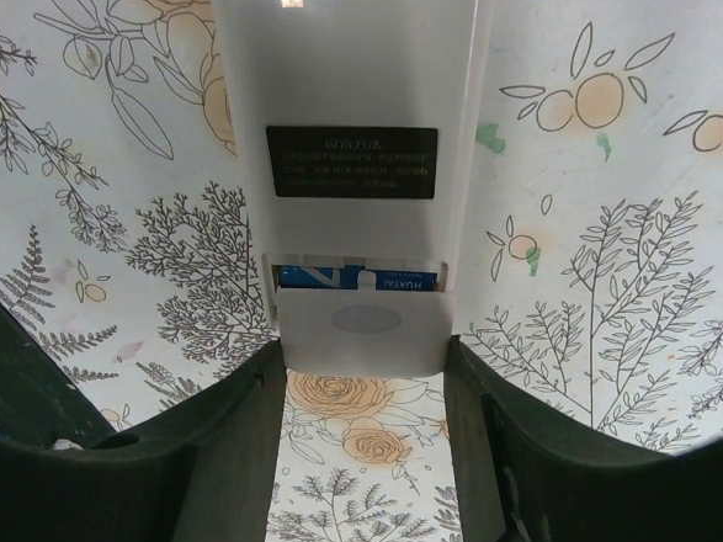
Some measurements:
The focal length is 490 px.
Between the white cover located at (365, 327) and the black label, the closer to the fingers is the white cover.
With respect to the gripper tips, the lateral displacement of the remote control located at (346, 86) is 0.004 m left.
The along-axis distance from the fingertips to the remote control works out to 0.012 m.
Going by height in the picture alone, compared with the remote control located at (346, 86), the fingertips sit lower.
